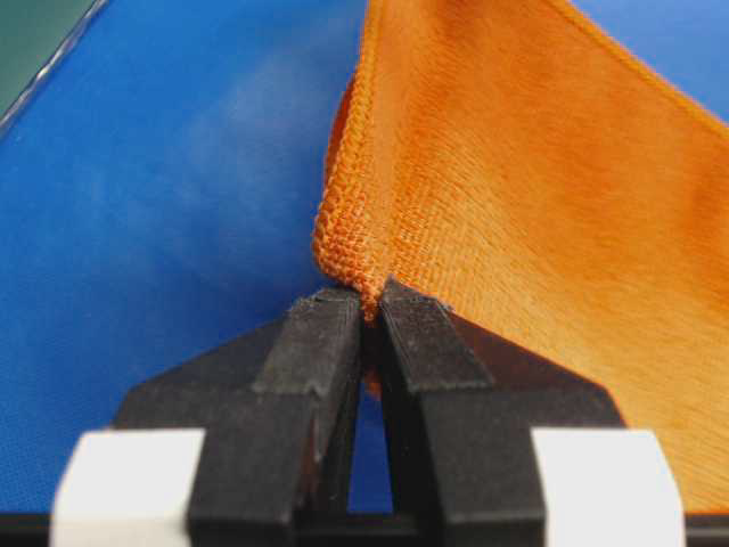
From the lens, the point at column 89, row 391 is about 220 millimeters away.
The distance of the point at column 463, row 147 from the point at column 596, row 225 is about 49 millimeters.
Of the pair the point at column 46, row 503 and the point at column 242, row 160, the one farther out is the point at column 242, row 160.
